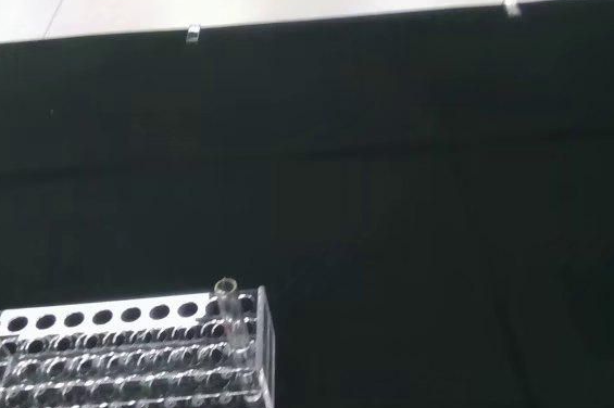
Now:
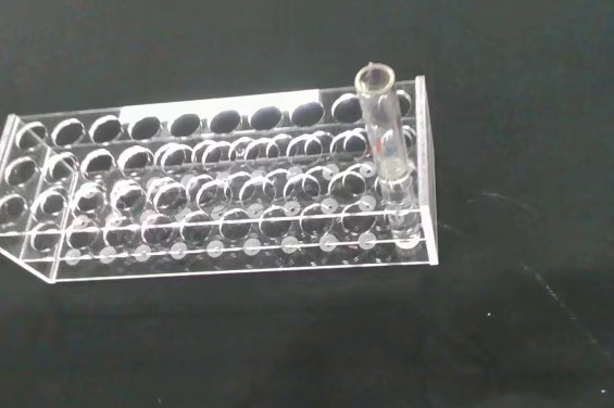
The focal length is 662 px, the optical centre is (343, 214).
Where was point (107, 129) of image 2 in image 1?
[46, 320]
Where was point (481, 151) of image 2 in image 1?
[306, 335]
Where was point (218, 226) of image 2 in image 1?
[119, 388]
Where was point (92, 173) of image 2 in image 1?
[31, 351]
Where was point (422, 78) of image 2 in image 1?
[263, 287]
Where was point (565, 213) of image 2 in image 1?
[357, 375]
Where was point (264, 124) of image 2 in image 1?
[158, 316]
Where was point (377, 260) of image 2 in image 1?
out of view
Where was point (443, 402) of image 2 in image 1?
out of view
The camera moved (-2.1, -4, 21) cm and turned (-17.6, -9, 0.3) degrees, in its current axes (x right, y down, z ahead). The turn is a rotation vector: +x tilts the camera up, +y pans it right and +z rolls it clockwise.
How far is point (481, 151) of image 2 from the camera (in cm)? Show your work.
Match in image 1: (306, 335)
Lens distortion: small
Without the rotation = (306, 335) rotated by (17.6, 9, -0.3) degrees = (411, 129)
Parallax in x = 411 - 481 = -70 px
Pixels from centre = 411 - 343 = 68 px
Depth = (focal length * move right - pixels from centre * move ahead) / parallax = (662 * (-2.1) - 68 * 21) / (-70) = (-1390.2 - 1428) / (-70) = -2818.2 / (-70) = 40.3 cm
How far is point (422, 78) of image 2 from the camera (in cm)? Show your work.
Match in image 1: (263, 287)
Lens distortion: small
Without the rotation = (263, 287) rotated by (17.6, 9, -0.3) degrees = (368, 82)
Parallax in x = 368 - 422 = -54 px
Pixels from centre = 368 - 343 = 25 px
Depth = (focal length * move right - pixels from centre * move ahead) / parallax = (662 * (-2.1) - 25 * 21) / (-54) = (-1390.2 - 525) / (-54) = -1915.2 / (-54) = 35.5 cm
